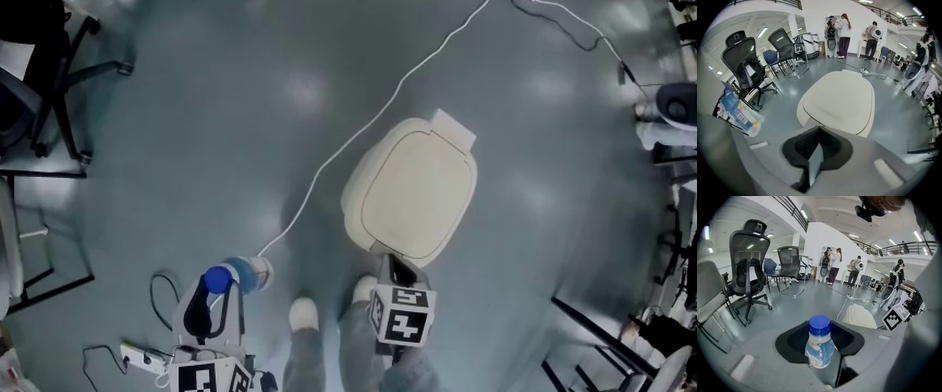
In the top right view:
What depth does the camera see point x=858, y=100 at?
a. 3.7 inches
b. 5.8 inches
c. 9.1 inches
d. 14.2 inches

b

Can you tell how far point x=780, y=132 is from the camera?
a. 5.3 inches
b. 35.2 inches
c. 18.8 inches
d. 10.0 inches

c

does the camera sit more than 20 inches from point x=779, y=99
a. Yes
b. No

a

